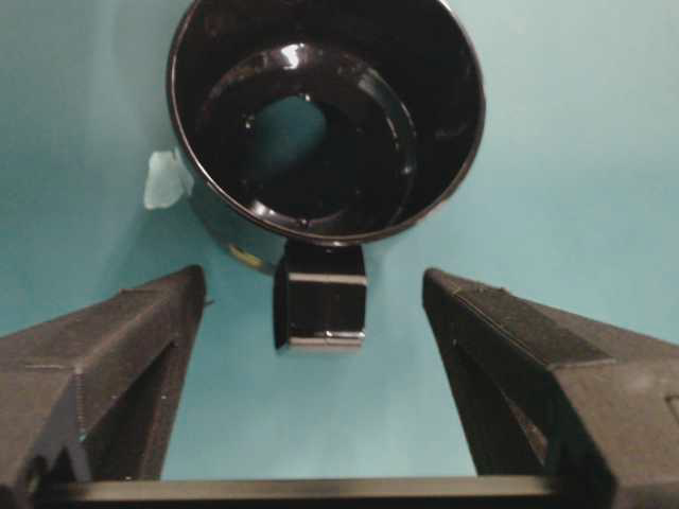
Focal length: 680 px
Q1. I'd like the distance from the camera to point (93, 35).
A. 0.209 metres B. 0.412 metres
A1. A. 0.209 metres

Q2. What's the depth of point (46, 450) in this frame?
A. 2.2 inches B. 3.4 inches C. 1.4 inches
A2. B. 3.4 inches

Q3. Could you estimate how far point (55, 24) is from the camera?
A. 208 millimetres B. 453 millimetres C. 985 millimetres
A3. A. 208 millimetres

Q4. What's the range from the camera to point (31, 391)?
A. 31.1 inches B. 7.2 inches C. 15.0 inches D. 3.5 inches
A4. D. 3.5 inches

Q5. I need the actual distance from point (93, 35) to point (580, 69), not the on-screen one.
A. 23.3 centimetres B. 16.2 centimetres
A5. B. 16.2 centimetres

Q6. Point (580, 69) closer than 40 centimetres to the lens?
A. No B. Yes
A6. B. Yes

